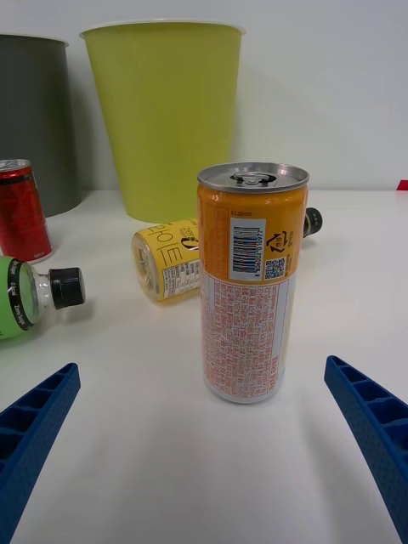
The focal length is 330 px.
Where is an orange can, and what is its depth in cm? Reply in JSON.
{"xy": [248, 280], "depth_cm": 15.6}
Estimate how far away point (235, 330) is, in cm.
17.2
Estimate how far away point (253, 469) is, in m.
0.170
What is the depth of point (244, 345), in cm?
17.6
